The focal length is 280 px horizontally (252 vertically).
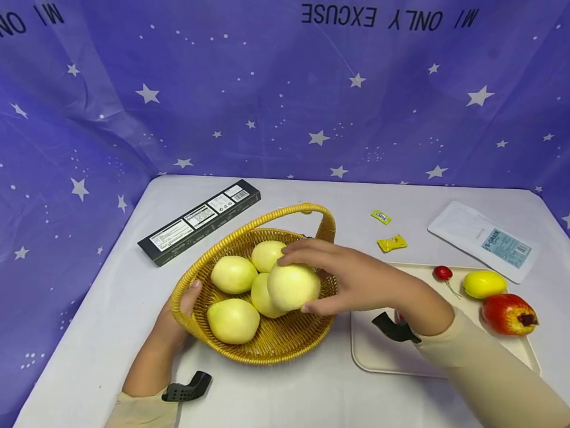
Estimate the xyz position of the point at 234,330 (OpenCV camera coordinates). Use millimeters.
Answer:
(-77, 199, 430)

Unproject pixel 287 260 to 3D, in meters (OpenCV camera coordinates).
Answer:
(0.004, 0.068, 0.362)

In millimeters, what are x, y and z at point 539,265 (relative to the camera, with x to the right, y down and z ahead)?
(524, 119, 551)

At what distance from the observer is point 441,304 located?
0.32 m

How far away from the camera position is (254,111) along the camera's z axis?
590 millimetres

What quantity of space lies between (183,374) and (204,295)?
13.5 cm

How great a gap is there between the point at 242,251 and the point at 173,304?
237 millimetres

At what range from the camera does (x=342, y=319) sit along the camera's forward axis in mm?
495

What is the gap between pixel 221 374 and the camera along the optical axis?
45.3 centimetres

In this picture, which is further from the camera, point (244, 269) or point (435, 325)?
point (244, 269)

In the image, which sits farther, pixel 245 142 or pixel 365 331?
pixel 245 142

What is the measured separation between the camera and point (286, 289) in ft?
1.18

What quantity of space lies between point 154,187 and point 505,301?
0.79m

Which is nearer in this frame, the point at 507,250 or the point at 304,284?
the point at 304,284

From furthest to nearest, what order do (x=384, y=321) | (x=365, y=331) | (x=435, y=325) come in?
(x=365, y=331) → (x=384, y=321) → (x=435, y=325)

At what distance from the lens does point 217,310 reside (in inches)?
17.61

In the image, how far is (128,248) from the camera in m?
0.60

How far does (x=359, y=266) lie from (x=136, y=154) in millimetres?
591

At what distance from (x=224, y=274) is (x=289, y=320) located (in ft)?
0.48

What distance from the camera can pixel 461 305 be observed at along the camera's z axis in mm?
507

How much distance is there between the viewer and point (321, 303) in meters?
0.34

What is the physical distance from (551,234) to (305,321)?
1.920 ft

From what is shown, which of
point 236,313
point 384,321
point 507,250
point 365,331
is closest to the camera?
point 384,321
